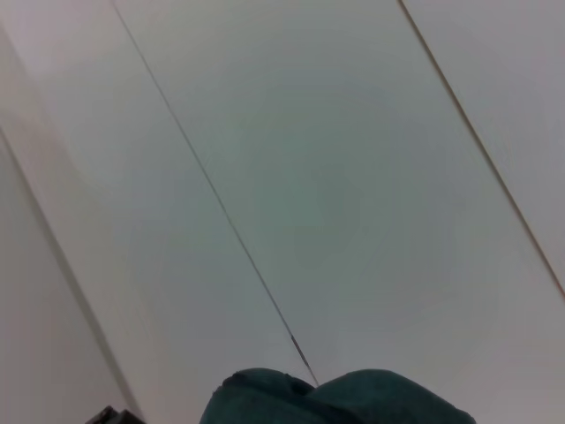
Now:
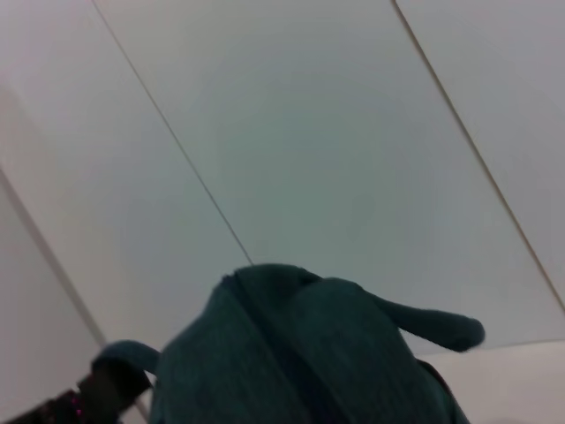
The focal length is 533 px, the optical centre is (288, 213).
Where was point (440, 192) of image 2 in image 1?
[489, 268]
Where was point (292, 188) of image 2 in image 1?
[333, 254]
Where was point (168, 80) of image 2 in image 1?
[214, 143]
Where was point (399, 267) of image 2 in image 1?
[443, 342]
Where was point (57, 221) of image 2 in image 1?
[96, 271]
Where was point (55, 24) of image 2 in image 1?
[109, 86]
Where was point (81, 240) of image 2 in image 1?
[117, 292]
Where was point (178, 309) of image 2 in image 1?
[209, 368]
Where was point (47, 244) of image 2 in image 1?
[83, 293]
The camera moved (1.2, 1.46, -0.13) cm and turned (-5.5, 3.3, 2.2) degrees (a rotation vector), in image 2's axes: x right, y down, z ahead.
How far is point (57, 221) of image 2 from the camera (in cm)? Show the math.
Match in image 1: (96, 271)
Lens distortion: small
With the camera's turn undone = (96, 271) rotated by (5.5, -3.3, -2.2) degrees = (63, 228)
Shift in y = 228 - 221 = 7 px, too small to triangulate
Depth ~ 111.6 cm
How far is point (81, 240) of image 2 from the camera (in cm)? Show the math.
Match in image 1: (117, 292)
Lens distortion: small
With the camera's turn undone = (117, 292) rotated by (5.5, -3.3, -2.2) degrees = (87, 248)
Shift in y = 248 - 240 = 8 px, too small to triangulate
Depth ~ 107.4 cm
